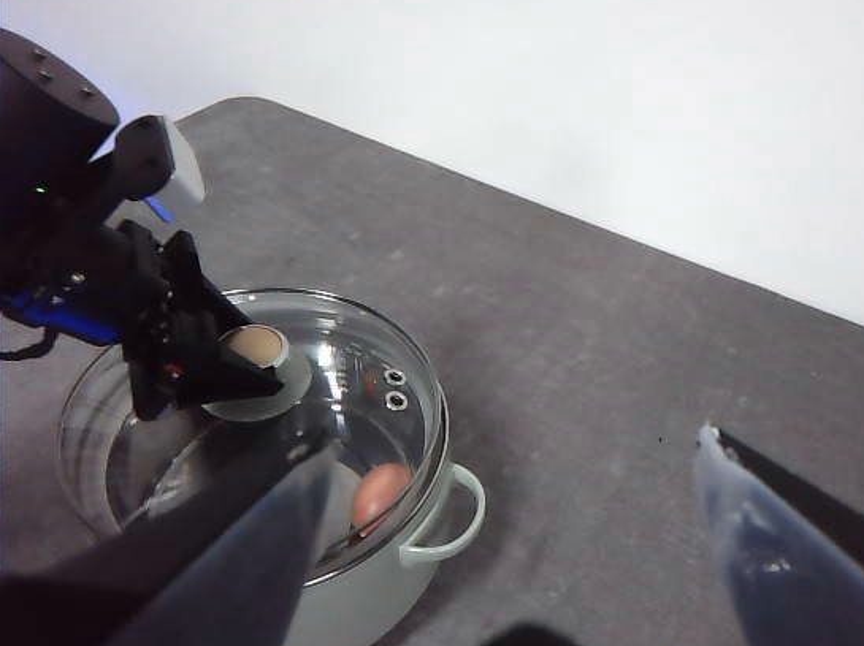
### Fingertips: closer than 0.19 meters to the pot near column 379, row 592?
No.

